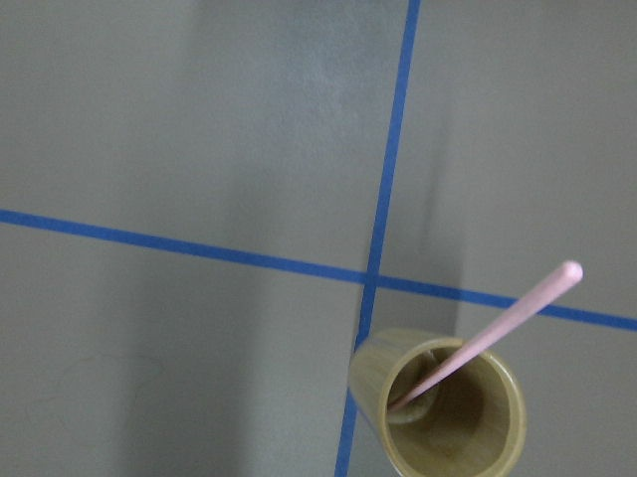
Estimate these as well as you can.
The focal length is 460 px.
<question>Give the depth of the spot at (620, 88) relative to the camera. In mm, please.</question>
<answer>414 mm.</answer>
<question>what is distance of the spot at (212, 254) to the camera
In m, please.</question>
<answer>0.374 m.</answer>
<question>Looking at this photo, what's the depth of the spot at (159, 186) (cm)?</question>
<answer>37.8 cm.</answer>
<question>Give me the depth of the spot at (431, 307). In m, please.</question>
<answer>0.381 m.</answer>
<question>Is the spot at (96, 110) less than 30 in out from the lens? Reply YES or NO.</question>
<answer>YES.</answer>
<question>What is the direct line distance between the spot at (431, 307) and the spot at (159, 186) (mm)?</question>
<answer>245 mm.</answer>
